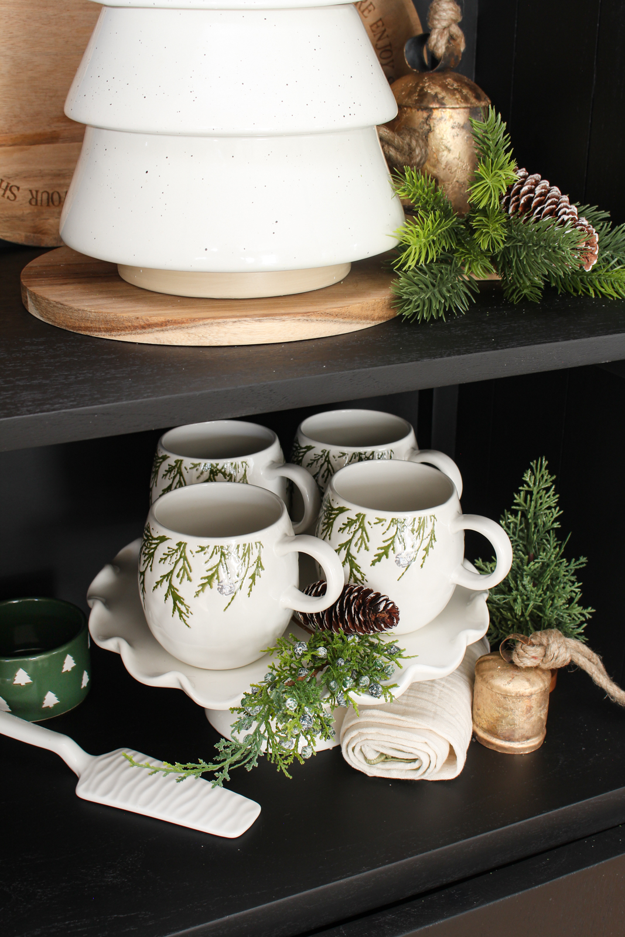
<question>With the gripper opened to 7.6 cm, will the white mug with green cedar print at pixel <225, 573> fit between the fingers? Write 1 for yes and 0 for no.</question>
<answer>0</answer>
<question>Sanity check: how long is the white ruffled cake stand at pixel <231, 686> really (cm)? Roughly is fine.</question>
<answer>26 cm</answer>
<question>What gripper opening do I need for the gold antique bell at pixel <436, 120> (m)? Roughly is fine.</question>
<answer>0.08 m</answer>
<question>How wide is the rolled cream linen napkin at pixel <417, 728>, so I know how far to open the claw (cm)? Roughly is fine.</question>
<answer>7 cm</answer>
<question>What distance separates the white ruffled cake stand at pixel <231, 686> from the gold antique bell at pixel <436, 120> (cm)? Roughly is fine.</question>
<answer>42 cm</answer>
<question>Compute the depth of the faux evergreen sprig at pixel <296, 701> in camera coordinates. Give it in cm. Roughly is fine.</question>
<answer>83 cm</answer>
